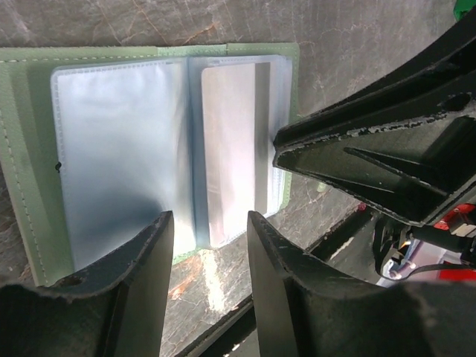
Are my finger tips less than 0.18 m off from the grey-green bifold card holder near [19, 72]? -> yes
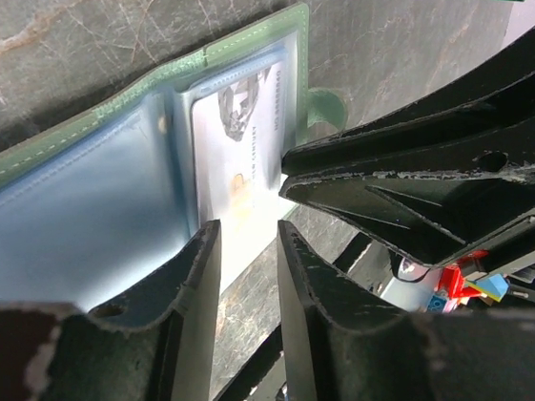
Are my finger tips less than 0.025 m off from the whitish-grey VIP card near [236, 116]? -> no
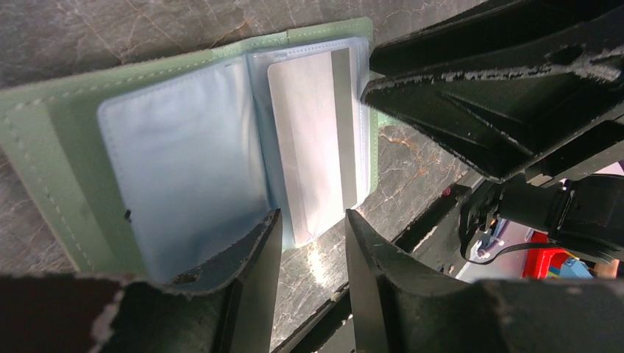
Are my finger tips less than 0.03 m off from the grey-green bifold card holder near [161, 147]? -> no
